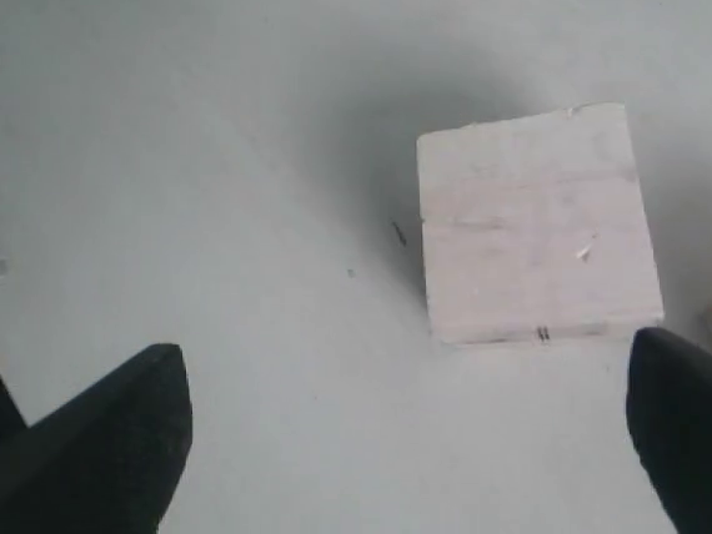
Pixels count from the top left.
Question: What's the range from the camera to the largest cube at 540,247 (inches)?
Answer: 8.7 inches

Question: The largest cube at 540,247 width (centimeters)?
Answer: 7.8 centimeters

